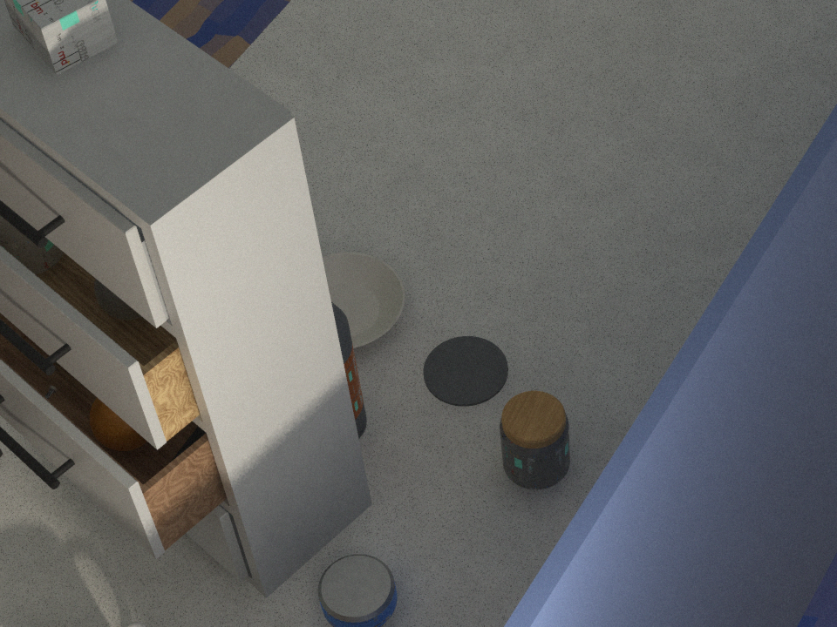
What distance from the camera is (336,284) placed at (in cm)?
226.7

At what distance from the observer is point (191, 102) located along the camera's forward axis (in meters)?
1.590

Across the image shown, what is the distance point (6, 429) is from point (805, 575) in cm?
131.9

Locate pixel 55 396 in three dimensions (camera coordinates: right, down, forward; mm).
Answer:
(-402, 92, 1980)

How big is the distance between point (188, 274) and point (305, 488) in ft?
1.399

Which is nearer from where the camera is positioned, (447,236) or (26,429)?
(26,429)

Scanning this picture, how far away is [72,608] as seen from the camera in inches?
79.26

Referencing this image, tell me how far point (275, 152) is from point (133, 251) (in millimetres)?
152

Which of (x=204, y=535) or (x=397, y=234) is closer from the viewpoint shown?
(x=204, y=535)

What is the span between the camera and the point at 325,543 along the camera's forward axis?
2.033 m

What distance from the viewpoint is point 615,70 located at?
246.7cm

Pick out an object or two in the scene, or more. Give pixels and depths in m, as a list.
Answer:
- can (357,592): 1.954 m
- jar (534,440): 1.981 m

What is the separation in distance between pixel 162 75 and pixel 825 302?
0.916 metres

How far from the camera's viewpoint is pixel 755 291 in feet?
5.937

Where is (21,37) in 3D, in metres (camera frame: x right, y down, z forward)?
(-0.370, -0.258, 1.663)

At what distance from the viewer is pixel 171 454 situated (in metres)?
1.918

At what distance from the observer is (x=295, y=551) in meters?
1.990

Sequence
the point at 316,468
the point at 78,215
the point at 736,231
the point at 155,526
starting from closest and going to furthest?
the point at 78,215
the point at 155,526
the point at 316,468
the point at 736,231
